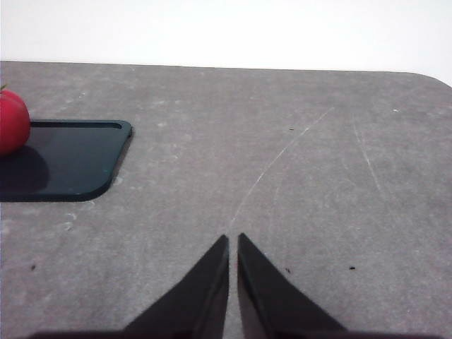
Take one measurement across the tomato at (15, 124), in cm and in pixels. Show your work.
Physical size ≈ 6.2 cm
Opposite edges: (15, 93), (15, 150)
Size in the image = 150 - 93 = 57 px
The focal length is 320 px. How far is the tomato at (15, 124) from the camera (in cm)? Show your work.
Distance from the camera = focal length × physical size / size in the image = 320 × 6.2 / 57 = 34.8 cm
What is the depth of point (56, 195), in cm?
30.7
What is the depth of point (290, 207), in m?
0.315
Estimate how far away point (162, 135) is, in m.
0.423
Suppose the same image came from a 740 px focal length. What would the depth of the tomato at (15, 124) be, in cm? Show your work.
Distance from the camera = focal length × physical size / size in the image = 740 × 6.2 / 57 = 80.5 cm
